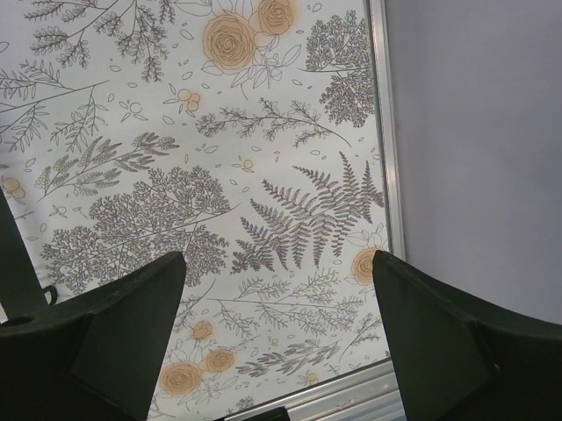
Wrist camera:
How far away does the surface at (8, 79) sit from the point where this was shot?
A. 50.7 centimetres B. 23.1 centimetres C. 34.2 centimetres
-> B
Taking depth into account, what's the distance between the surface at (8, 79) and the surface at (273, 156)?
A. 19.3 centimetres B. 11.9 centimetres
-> A
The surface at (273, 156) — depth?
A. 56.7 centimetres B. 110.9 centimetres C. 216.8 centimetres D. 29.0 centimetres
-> D
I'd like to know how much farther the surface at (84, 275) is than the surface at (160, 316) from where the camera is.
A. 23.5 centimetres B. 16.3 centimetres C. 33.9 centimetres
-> B
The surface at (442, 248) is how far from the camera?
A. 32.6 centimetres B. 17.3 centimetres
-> A
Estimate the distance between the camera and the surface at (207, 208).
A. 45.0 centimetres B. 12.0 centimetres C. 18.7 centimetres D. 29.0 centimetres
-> D
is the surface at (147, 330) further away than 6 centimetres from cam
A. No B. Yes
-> B
